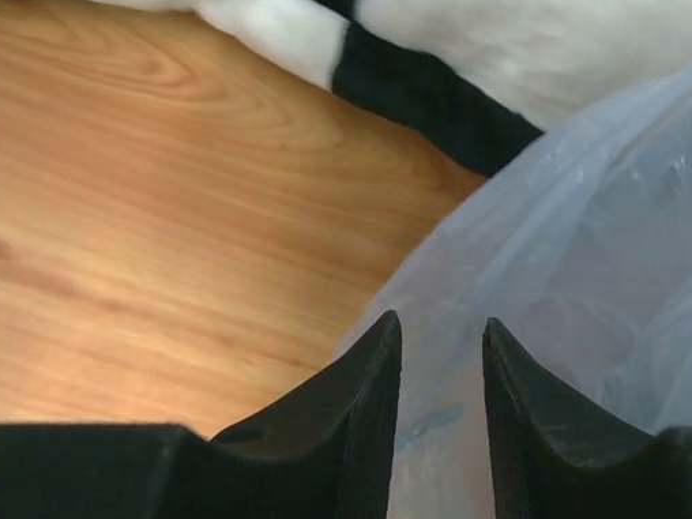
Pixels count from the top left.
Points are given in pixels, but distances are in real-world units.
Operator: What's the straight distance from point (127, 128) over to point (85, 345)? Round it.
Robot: ~11 centimetres.
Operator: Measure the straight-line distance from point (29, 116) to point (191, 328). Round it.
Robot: ~13 centimetres.
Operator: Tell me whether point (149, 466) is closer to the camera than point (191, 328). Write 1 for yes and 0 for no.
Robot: 1
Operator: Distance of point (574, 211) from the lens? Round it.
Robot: ~16 centimetres.
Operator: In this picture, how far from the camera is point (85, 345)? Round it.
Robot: ~30 centimetres.
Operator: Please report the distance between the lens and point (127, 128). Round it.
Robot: ~32 centimetres.
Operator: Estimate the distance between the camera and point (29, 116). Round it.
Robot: ~31 centimetres.
